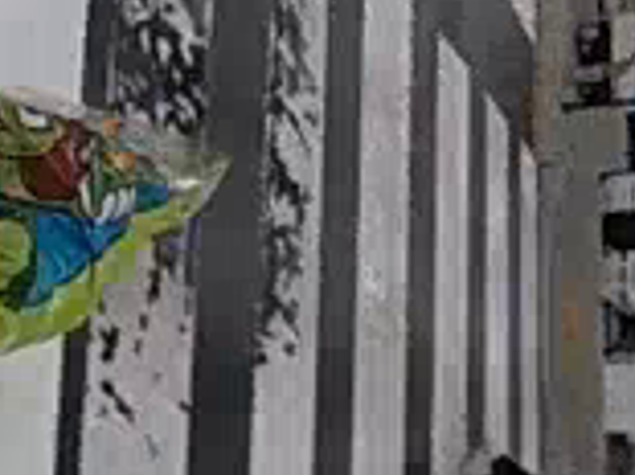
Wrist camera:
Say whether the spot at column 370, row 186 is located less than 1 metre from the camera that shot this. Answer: no
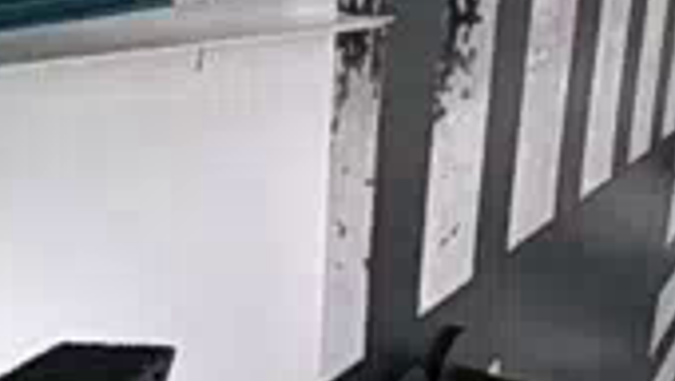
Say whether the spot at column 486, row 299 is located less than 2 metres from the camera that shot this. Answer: no
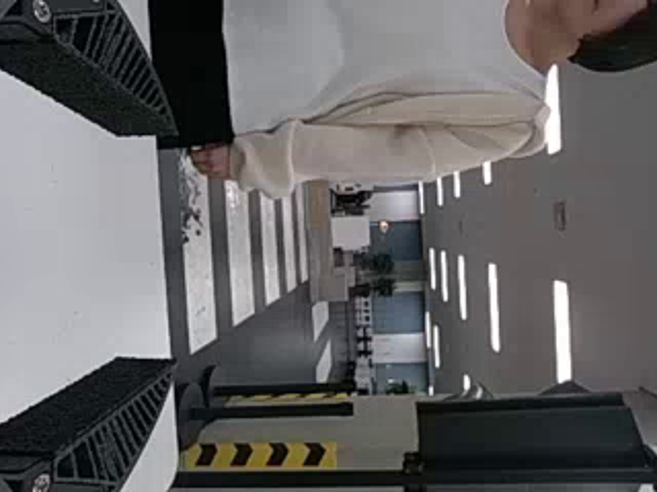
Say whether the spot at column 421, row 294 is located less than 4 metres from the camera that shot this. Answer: no
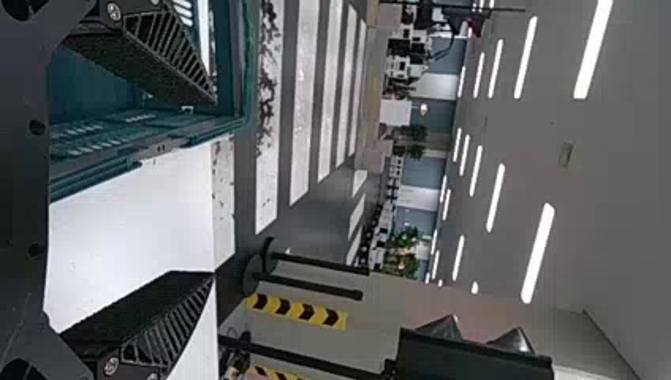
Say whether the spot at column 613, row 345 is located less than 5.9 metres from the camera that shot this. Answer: yes
